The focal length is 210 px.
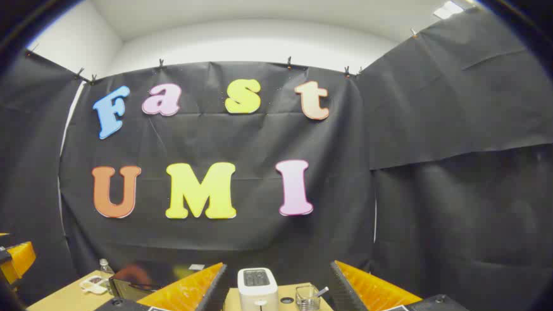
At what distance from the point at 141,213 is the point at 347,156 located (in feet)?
3.732

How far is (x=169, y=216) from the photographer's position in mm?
847

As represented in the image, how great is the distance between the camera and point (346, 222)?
98.0 cm

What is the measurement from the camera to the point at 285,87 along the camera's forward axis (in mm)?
1150

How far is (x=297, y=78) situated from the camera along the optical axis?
1181 mm

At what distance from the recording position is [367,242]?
3.152ft

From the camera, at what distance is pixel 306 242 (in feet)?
3.055

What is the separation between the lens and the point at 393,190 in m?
0.881

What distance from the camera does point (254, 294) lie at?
48.2 cm

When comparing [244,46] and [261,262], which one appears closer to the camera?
[261,262]

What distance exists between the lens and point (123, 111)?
898 millimetres

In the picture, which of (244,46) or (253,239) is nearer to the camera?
(253,239)

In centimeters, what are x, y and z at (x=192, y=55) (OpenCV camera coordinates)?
(-53.4, -77.5, 111.0)

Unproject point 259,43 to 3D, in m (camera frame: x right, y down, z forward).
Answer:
(-0.110, -0.903, 1.224)

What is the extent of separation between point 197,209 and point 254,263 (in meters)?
0.413

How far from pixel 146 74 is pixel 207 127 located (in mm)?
618

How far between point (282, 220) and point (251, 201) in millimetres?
186

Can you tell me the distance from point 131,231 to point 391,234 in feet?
4.311

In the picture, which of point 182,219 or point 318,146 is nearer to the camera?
point 182,219

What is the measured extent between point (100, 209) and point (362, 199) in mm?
1418

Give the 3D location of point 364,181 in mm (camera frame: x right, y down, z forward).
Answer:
(496, 150, 1054)
